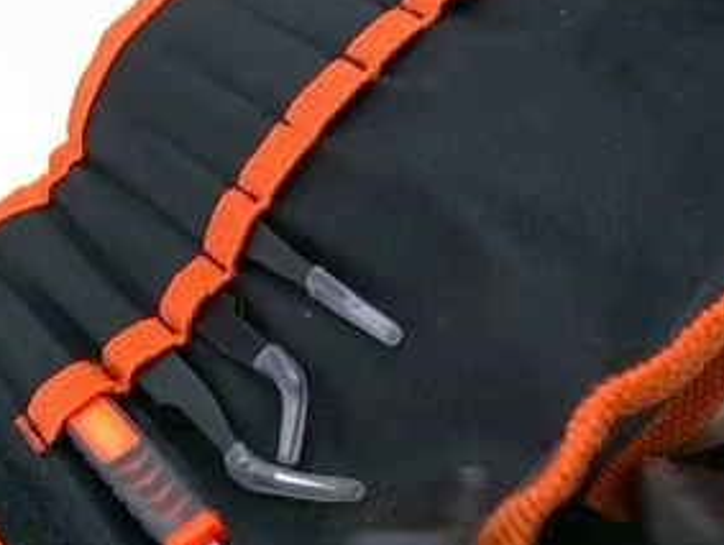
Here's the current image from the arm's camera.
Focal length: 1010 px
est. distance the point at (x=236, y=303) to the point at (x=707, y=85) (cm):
8.4
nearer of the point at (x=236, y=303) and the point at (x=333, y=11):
point at (x=236, y=303)
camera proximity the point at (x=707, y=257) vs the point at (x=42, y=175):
point at (x=707, y=257)
